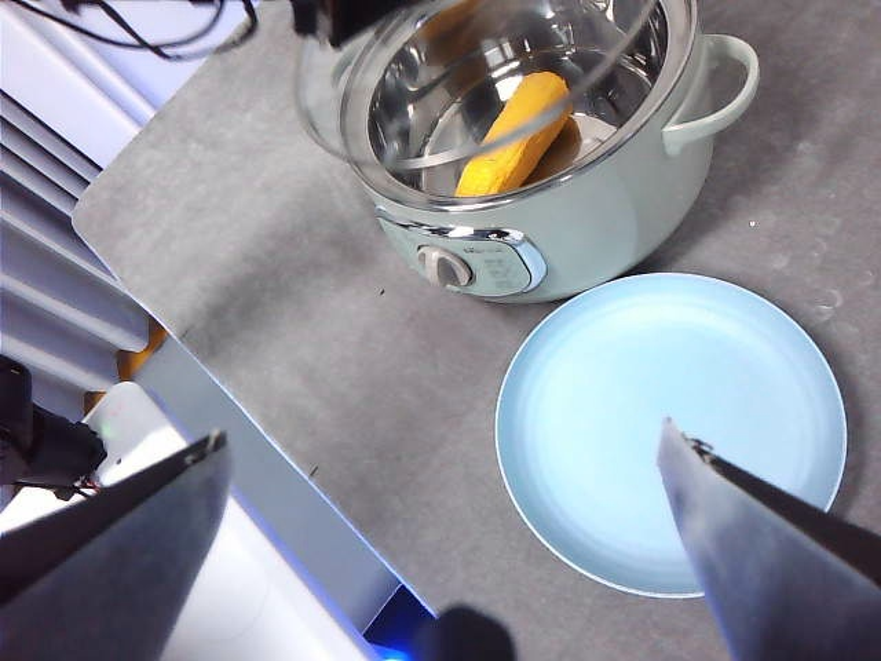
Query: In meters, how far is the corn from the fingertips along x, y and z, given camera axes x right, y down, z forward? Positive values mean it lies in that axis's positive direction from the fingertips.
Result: (0.036, -0.137, 0.297)
